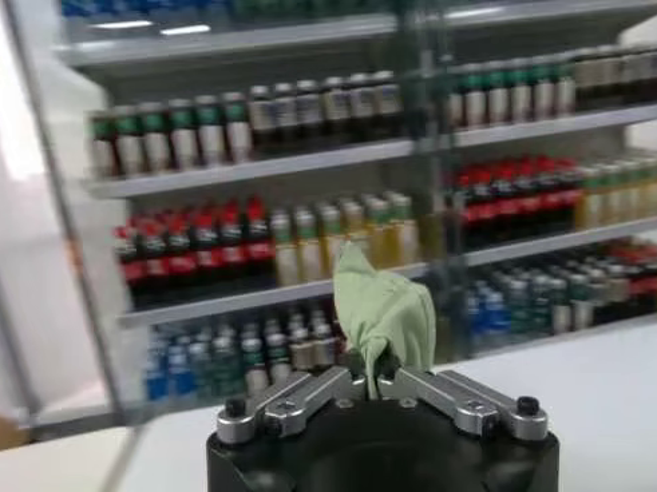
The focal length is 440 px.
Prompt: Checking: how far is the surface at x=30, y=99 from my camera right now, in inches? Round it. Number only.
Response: 41

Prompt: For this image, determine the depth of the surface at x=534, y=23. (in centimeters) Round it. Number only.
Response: 138

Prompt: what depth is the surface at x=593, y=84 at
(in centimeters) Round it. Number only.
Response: 135

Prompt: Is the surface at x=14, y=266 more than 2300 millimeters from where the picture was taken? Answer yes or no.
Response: No.

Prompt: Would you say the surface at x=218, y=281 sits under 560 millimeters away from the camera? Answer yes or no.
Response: No.

